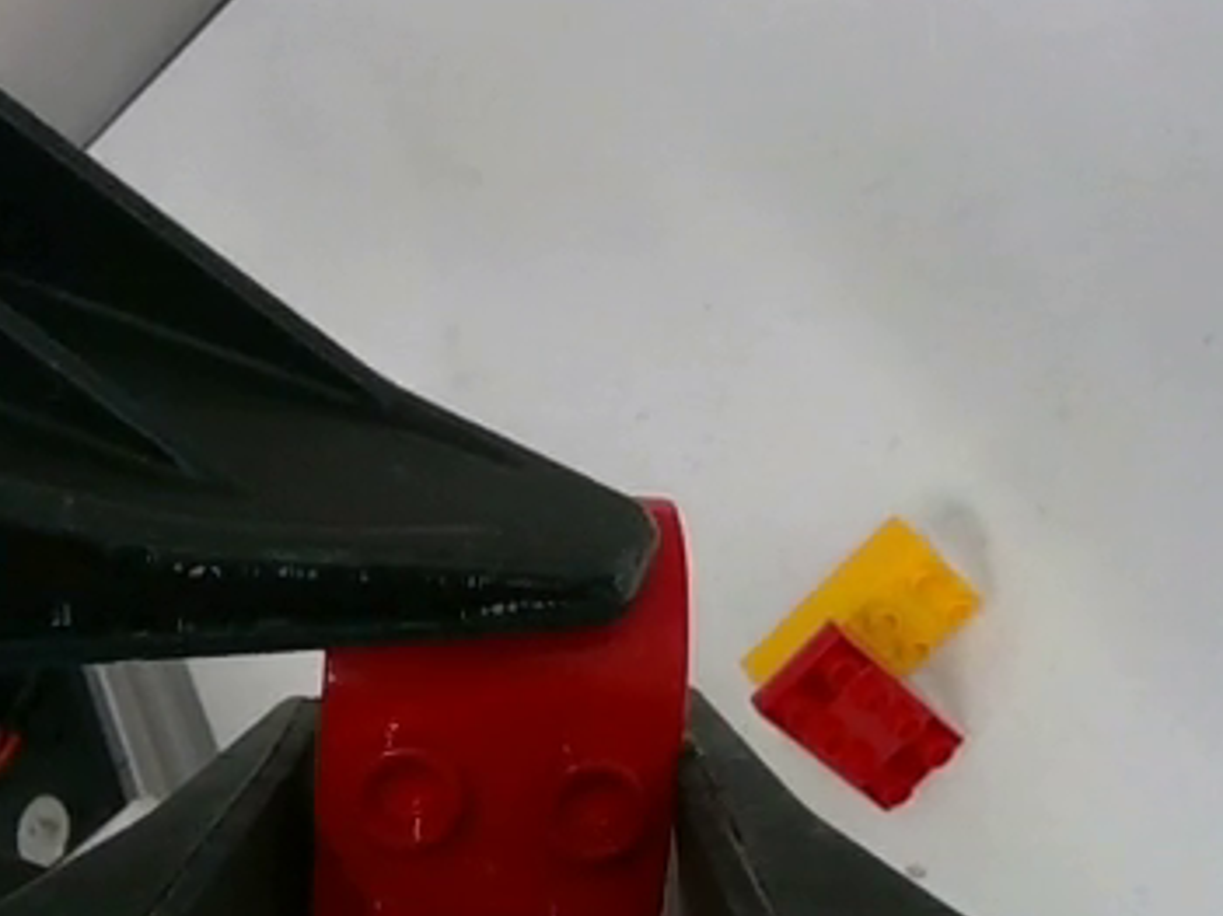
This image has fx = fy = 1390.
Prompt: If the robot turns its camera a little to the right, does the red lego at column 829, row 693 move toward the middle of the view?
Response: yes

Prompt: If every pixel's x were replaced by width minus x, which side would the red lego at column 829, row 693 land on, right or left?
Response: left

